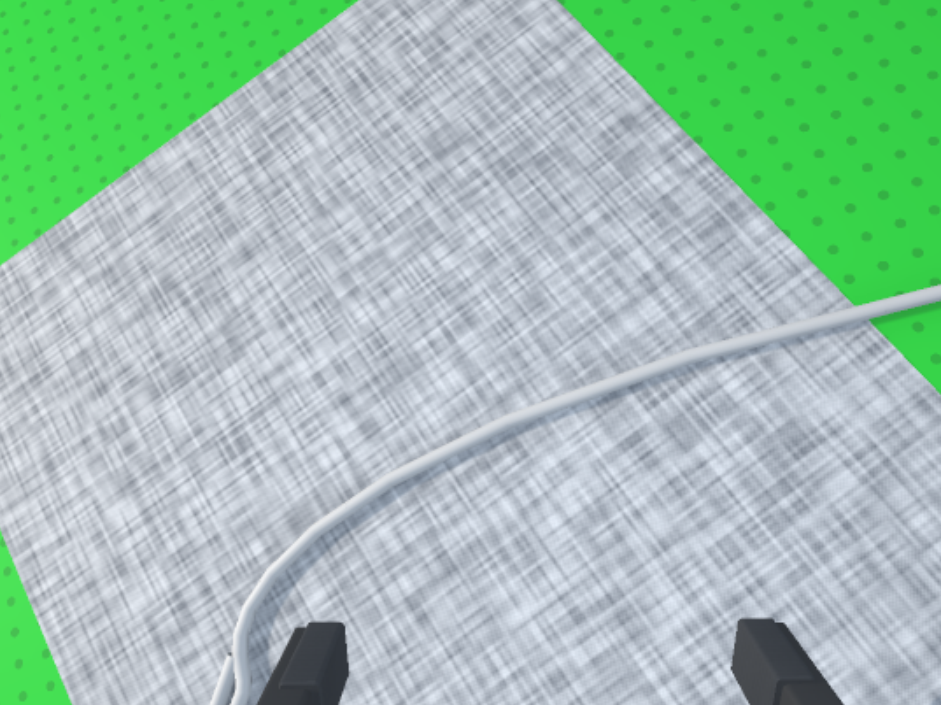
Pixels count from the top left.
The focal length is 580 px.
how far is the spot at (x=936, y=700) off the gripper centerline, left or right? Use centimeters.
13.7 cm to the right.
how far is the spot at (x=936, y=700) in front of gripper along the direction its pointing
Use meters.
0.041 m.
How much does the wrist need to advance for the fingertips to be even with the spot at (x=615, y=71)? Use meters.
0.184 m.
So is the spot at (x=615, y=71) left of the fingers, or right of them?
Right.
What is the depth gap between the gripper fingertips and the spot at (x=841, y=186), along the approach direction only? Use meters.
0.137 m.
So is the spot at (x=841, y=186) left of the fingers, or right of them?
Right.
